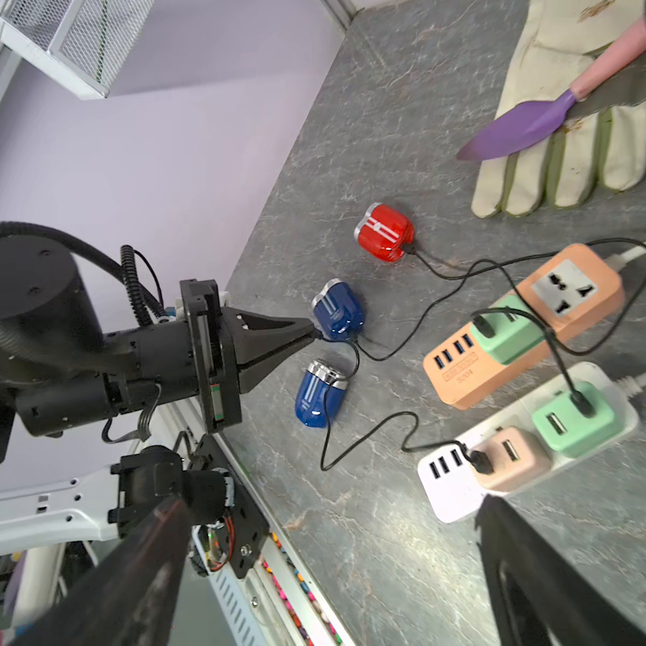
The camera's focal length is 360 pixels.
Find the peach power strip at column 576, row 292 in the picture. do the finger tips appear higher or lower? Lower
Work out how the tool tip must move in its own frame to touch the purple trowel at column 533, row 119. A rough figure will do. Right: 0.20 m / up: 0.09 m / forward: 0.34 m
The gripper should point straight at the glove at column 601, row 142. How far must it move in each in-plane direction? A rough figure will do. Right: 0.23 m / up: 0.07 m
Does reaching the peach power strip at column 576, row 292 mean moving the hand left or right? Right
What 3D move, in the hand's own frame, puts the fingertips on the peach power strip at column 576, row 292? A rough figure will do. Right: 0.19 m / down: 0.02 m / forward: 0.19 m
